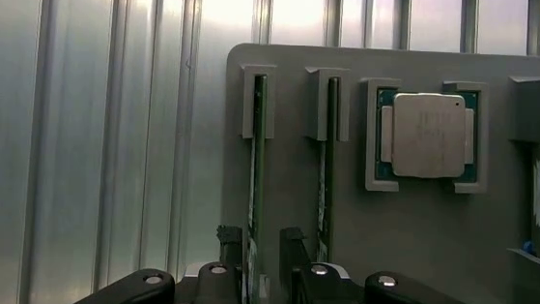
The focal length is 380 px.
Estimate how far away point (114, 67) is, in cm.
21.4
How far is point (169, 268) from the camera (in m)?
0.21
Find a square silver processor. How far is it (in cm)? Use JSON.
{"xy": [429, 130], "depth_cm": 19.3}
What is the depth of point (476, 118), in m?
0.20
